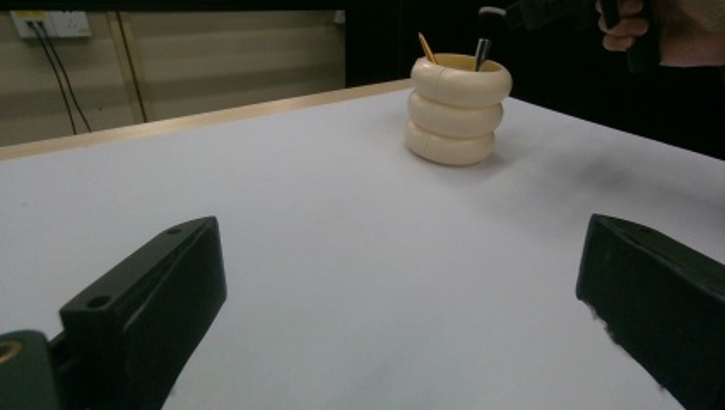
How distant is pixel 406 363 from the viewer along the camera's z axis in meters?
0.197

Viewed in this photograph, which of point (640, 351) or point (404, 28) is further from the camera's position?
point (404, 28)

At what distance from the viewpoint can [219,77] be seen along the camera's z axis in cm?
151.5

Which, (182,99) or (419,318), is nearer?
(419,318)

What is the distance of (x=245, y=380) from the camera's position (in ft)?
0.597

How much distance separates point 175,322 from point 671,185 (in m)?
0.496

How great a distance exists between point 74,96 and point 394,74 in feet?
3.859

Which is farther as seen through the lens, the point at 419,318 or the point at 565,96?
the point at 565,96

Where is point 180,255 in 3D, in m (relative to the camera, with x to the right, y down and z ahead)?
(-0.036, 0.010, 0.074)

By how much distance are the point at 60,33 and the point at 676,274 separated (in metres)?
1.522

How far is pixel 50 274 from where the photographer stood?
22.9cm

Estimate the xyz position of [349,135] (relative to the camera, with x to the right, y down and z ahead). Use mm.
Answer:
(-16, -84, 449)

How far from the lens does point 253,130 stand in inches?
17.33

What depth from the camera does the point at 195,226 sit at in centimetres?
8.3

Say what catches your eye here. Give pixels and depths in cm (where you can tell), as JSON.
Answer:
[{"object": "makeup brush", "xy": [483, 35]}, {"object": "cream ribbed holder", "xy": [460, 111], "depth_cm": 36.4}, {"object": "thin pencil", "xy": [426, 45]}]

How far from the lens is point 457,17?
1.262 m

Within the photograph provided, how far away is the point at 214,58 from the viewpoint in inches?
57.86

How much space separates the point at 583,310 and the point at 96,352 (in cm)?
26.3
